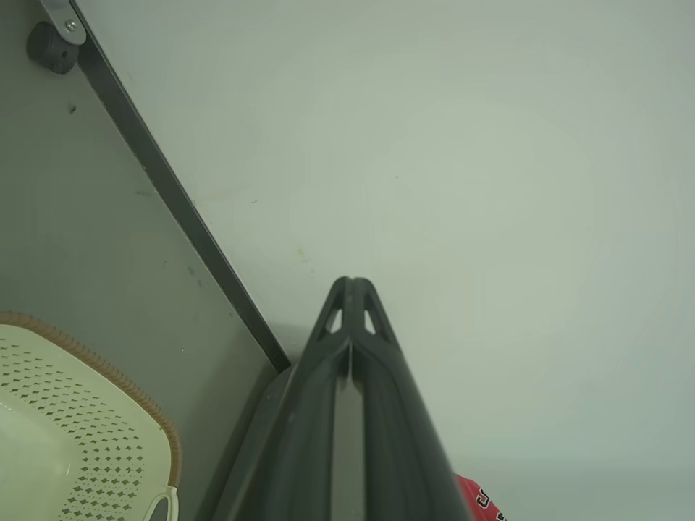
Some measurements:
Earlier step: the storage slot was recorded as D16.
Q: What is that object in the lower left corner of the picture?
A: It is a pale plastic basket with small holes and a brown rim.
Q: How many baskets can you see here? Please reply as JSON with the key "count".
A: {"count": 1}
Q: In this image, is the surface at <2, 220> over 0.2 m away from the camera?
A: yes
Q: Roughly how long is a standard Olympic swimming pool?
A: 50 metres
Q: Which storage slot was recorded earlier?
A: The recorded storage slot was D16.
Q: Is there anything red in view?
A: Yes, a bit of something red shows near the bottom edge.
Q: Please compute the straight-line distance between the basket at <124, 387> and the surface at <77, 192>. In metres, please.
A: 0.302
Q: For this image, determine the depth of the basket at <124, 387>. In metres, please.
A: 0.362
